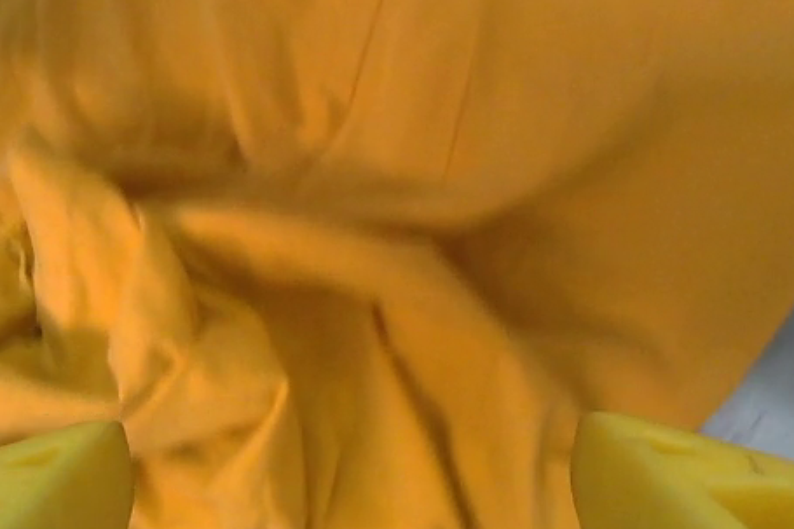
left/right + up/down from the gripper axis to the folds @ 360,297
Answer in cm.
right: 0.5 centimetres, down: 6.2 centimetres
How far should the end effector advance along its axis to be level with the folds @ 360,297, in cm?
13.0 centimetres
